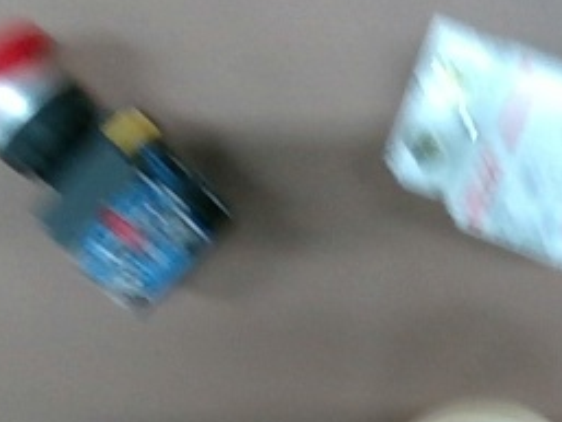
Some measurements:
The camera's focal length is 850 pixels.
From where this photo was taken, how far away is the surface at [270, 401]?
0.26 m
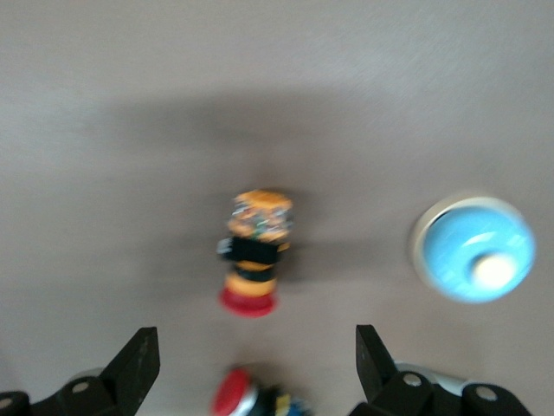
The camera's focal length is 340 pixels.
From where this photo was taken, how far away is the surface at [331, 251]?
0.23 m
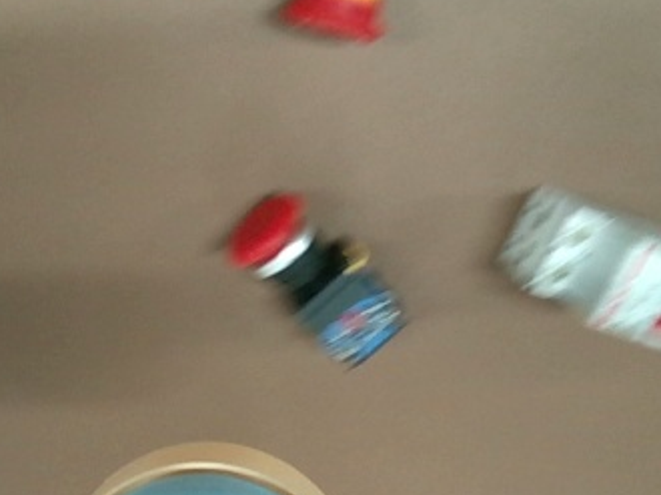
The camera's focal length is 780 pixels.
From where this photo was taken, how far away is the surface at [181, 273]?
0.35 m
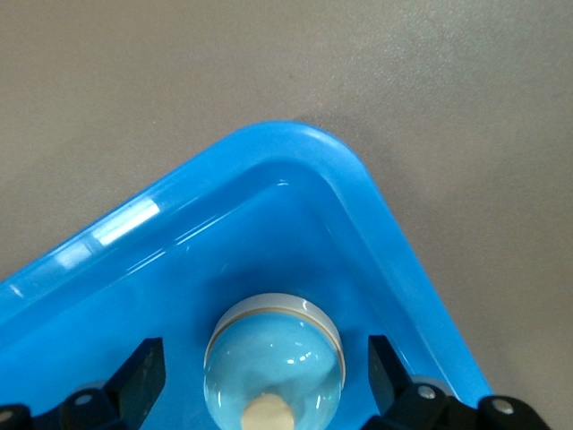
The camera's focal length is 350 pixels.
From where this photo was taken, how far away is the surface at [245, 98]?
0.15 m
